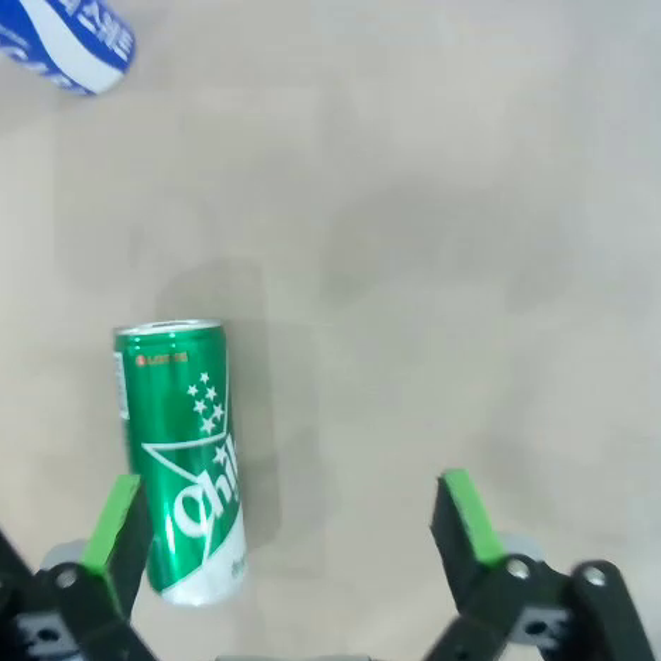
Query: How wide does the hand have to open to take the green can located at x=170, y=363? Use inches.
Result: around 1.9 inches
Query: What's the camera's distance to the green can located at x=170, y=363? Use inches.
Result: around 8.4 inches
